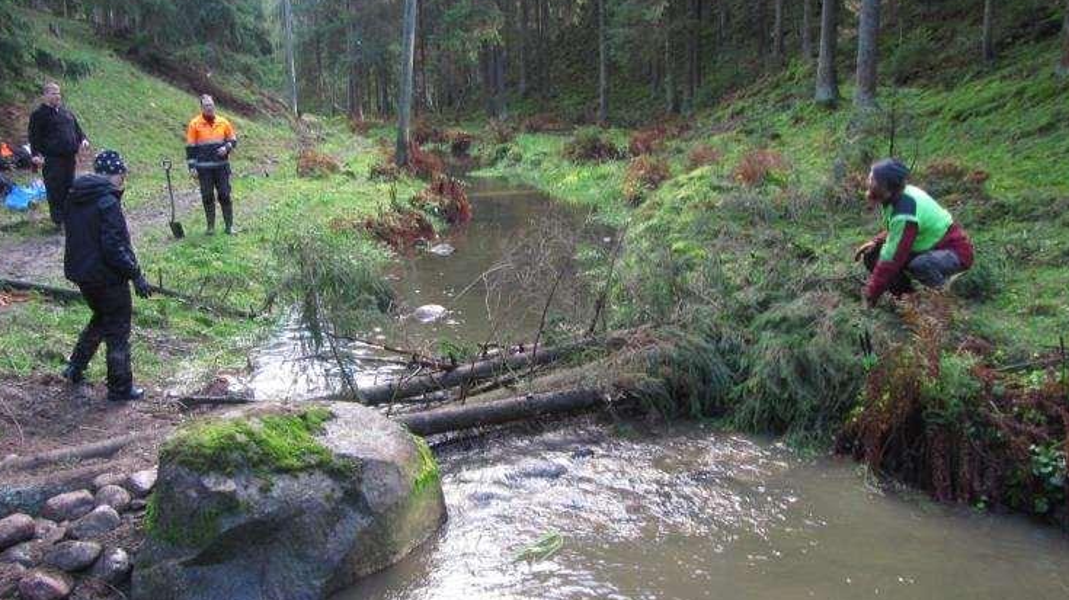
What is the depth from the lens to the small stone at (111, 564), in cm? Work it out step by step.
Opposite edges: (121, 547), (105, 583)
Real size across the view ≈ 23.2 cm
Size in the image = √((121 - 105)² + (583 - 547)²) = 39 px
Focal length ≈ 840 px
Distance = focal length · real size / size in the image = 840 · 23.2 / 39 = 499.7 cm
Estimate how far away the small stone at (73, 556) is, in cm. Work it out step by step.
Opposite edges: (45, 555), (100, 555)
Real size across the view ≈ 32.7 cm
Size in the image = 100 - 45 = 55 px
Distance = focal length · real size / size in the image = 840 · 32.7 / 55 = 499.4 cm
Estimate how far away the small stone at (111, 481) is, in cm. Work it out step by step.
Opposite edges: (92, 482), (126, 481)
Real size across the view ≈ 22.9 cm
Size in the image = √((126 - 92)² + (482 - 481)²) = 34 px
Distance = focal length · real size / size in the image = 840 · 22.9 / 34 = 565.8 cm
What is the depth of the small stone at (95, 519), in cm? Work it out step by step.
Opposite edges: (72, 537), (117, 510)
Real size across the view ≈ 32.5 cm
Size in the image = √((117 - 72)² + (537 - 510)²) = 52 px
Distance = focal length · real size / size in the image = 840 · 32.5 / 52 = 525.0 cm
